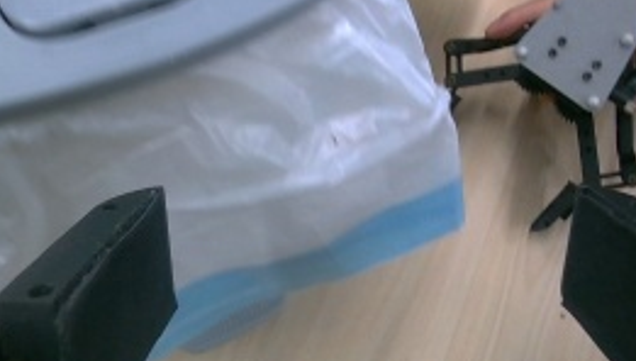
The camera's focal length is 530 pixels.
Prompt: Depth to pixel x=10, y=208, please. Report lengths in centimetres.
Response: 11.7 centimetres

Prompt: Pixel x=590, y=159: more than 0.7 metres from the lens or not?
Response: no

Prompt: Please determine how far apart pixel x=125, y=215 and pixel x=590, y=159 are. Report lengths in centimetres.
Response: 31.8 centimetres

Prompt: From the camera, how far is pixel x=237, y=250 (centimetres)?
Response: 15.0 centimetres

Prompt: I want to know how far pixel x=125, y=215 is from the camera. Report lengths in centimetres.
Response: 8.2 centimetres

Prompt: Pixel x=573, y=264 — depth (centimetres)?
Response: 9.5 centimetres

